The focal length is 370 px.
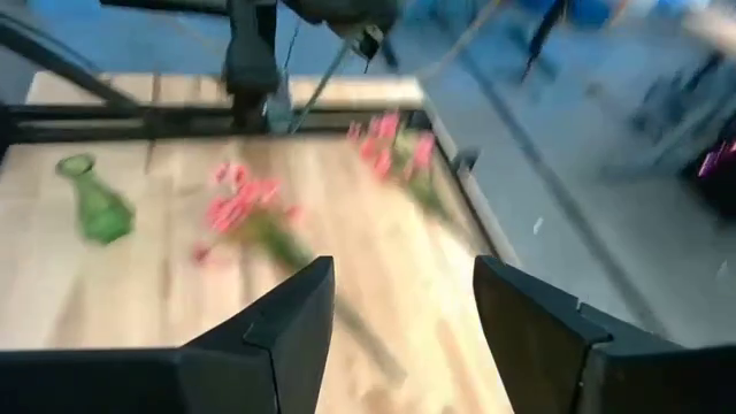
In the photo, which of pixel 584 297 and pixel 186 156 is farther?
pixel 584 297

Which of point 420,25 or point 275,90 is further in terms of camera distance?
point 420,25

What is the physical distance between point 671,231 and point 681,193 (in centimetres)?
44.8

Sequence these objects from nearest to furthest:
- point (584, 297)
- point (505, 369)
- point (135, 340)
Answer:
point (505, 369)
point (135, 340)
point (584, 297)

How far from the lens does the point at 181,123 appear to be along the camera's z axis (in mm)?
646

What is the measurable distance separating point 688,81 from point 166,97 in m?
4.255

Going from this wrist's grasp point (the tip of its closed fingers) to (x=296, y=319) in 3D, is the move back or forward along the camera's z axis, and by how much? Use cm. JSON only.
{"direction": "back", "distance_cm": 4.1}

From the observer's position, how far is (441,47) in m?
2.878

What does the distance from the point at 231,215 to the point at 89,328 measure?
21.6 cm

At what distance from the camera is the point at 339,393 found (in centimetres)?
46.3

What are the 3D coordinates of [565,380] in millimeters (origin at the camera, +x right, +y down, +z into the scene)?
(33, 30, 65)

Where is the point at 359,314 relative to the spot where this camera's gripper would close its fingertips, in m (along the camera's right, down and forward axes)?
(-0.033, 0.135, 0.425)

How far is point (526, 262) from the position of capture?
69.67 inches

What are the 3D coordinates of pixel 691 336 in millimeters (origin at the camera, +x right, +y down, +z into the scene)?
(1465, 599, 1715)

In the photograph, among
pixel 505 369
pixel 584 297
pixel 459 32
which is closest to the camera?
pixel 505 369

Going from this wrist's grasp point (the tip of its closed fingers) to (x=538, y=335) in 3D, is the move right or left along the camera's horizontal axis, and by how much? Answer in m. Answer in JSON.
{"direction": "right", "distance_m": 0.021}

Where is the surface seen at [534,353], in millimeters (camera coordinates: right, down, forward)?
(32, 29, 74)

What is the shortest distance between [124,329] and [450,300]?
0.442 meters

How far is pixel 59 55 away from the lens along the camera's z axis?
0.504 m

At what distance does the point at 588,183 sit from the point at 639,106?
1338 millimetres

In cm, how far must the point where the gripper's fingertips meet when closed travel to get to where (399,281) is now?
48.3

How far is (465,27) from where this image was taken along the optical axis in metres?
3.200

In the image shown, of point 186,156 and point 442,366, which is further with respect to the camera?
point 186,156

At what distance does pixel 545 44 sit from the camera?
330.1 centimetres

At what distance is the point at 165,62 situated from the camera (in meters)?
2.002

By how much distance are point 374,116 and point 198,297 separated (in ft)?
1.590

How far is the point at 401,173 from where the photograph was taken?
699 millimetres
